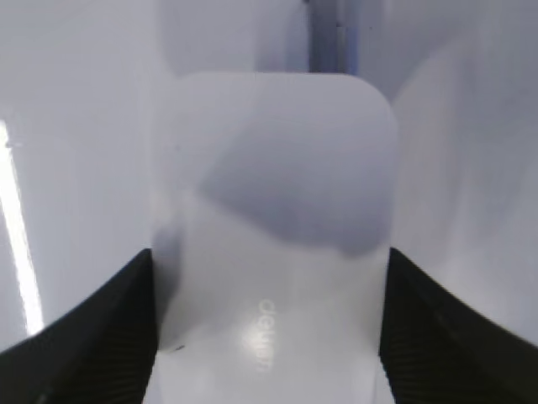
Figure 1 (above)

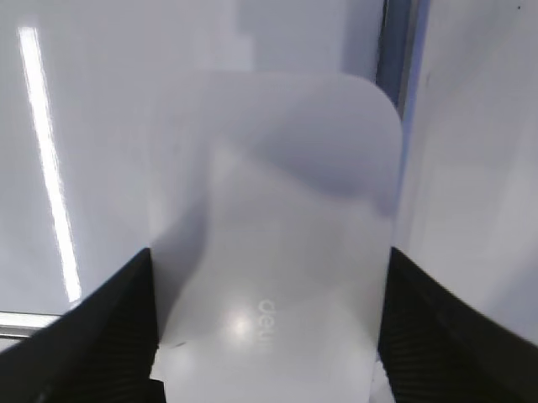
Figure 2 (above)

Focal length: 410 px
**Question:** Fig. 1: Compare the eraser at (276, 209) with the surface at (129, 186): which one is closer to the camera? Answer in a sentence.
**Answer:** Between the eraser at (276, 209) and the surface at (129, 186), the lens is nearest to the eraser at (276, 209).

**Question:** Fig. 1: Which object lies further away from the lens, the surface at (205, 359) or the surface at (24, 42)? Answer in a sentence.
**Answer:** Of the surface at (205, 359) and the surface at (24, 42), the one sitting further away is the surface at (24, 42).

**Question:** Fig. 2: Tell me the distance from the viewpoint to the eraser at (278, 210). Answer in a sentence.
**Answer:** From the lens, the eraser at (278, 210) is about 10.1 cm away.

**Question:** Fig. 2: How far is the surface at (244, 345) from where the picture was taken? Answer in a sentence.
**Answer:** The camera is separated from the surface at (244, 345) by 11.0 cm.

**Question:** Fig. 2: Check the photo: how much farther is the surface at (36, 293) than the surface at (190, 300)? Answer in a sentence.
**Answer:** Taking the surface at (190, 300) as the reference, the surface at (36, 293) is farther away by 14.8 cm.

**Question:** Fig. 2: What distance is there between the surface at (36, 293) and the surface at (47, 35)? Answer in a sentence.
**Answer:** As the crow flies, the surface at (36, 293) to the surface at (47, 35) is 15.5 cm.

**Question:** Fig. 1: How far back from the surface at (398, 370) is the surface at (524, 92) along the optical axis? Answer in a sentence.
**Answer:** Relative to the camera, the surface at (524, 92) is deeper than the surface at (398, 370) by 6.6 cm.

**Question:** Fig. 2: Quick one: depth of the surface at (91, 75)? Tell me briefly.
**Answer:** The depth of the surface at (91, 75) is 20.1 cm.

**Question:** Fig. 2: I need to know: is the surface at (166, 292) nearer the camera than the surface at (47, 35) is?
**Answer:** yes

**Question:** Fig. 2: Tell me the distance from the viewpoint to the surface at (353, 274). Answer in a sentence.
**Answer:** Measured from the camera, the surface at (353, 274) is 10.6 cm away.

